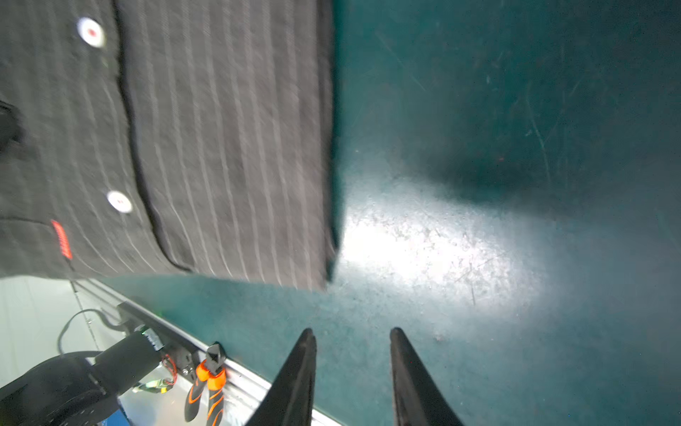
1. In which direction, right or left, would the white button at pixel (x=121, y=203) travel across the frame if it were brought toward the middle?
right
2. Which way should I slide the picture under the crop box to centre the fabric at pixel (x=185, y=117), left or right?
right
